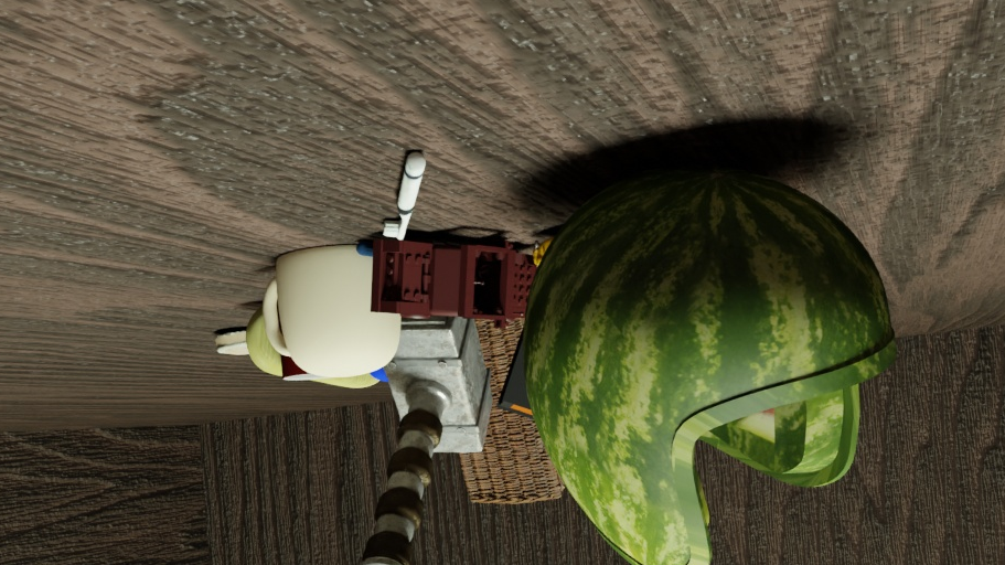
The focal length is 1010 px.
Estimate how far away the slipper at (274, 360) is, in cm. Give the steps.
Opposite edges: (251, 316), (371, 386)
Actual span across the view: about 15.0 cm
Span in the image = sqrt((371 - 251)^2 + (386 - 316)^2) = 139 px
Depth = focal length * actual span / span in the image = 1010 * 15.0 / 139 = 109.0 cm
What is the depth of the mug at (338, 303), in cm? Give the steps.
Opposite edges: (263, 316), (400, 316)
Actual span across the view: about 11.3 cm
Span in the image = 400 - 263 = 137 px
Depth = focal length * actual span / span in the image = 1010 * 11.3 / 137 = 83.3 cm
